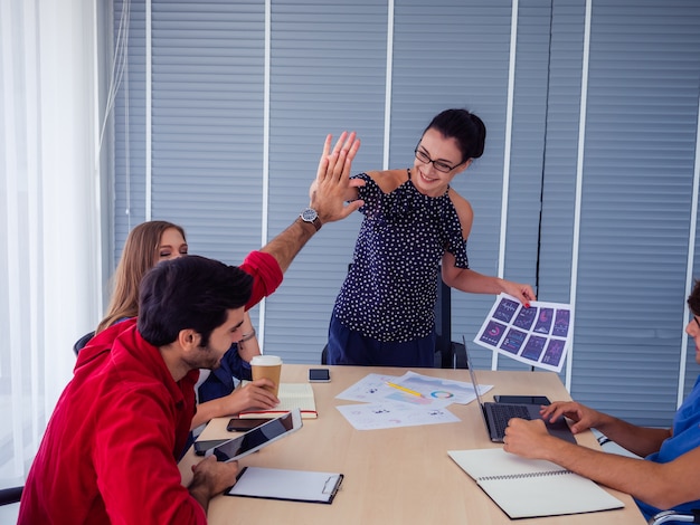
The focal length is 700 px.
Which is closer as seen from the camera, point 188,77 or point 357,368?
point 357,368

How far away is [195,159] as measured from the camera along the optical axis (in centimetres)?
389

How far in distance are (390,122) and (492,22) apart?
2.45 ft

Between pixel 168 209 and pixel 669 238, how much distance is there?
9.07 feet

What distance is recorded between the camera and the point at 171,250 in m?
2.22

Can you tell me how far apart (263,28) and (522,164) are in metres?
1.59

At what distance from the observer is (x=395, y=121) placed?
382 centimetres

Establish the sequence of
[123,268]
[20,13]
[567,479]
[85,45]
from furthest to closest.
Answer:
1. [85,45]
2. [20,13]
3. [123,268]
4. [567,479]

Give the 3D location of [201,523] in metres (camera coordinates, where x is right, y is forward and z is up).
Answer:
(-0.24, 1.15, -0.43)

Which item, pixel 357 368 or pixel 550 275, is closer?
pixel 357 368

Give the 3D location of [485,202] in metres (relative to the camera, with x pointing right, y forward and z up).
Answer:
(0.75, 3.85, 0.33)

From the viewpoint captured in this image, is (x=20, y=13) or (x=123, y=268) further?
(x=20, y=13)

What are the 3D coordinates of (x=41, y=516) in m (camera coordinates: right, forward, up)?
(-0.53, 1.21, -0.44)

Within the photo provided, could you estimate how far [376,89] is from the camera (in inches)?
150

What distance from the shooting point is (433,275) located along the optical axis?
2373 mm

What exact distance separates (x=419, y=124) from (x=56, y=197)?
6.20 ft

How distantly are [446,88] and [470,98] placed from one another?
14cm

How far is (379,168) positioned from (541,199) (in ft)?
2.97

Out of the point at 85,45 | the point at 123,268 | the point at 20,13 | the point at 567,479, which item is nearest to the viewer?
the point at 567,479

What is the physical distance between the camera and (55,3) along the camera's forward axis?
10.5 feet

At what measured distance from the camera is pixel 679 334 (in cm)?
385

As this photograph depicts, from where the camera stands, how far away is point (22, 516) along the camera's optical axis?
1225mm

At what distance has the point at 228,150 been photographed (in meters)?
3.88
